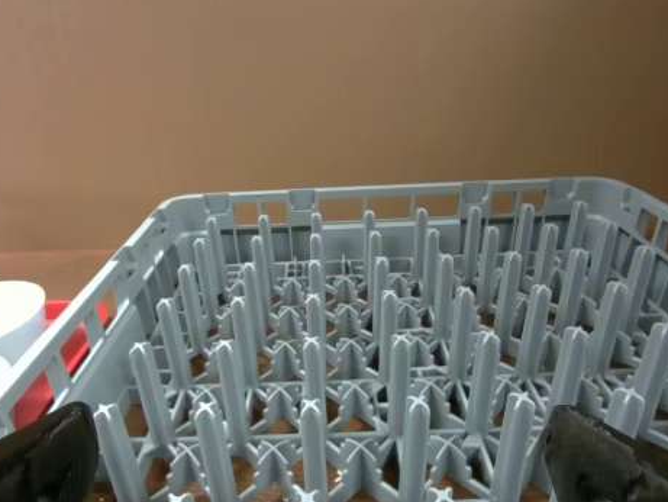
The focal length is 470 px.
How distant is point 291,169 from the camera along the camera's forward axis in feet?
1.965

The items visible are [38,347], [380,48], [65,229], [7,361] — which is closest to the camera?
[38,347]

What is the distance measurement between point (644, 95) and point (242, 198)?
49.4cm

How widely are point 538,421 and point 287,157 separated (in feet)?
1.351

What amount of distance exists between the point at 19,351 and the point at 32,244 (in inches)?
12.82

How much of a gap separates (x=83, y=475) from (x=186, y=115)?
54.2 cm

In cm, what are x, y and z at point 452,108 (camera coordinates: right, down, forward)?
(14.4, -17.3, 57.4)

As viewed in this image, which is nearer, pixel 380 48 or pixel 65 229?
pixel 380 48

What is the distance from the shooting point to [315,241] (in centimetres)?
48.2

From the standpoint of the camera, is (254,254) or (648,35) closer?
(254,254)

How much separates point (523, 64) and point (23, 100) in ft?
1.976

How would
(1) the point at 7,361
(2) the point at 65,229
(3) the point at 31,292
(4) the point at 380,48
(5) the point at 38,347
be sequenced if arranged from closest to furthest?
1. (5) the point at 38,347
2. (1) the point at 7,361
3. (3) the point at 31,292
4. (4) the point at 380,48
5. (2) the point at 65,229

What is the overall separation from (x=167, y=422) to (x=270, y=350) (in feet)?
0.352

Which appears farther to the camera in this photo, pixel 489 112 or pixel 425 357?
pixel 489 112

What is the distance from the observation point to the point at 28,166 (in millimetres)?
592

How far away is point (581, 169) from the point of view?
60.8 cm

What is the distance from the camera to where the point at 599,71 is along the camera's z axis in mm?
561

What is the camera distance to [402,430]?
0.305 m

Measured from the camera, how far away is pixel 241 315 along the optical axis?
329 mm

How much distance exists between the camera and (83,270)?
0.575 m

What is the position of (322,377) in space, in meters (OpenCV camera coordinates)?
(-0.007, 0.081, 0.299)

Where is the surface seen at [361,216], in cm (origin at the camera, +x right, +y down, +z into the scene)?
(3.2, -4.0, 55.9)

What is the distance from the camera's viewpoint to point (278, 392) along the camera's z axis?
1.098ft
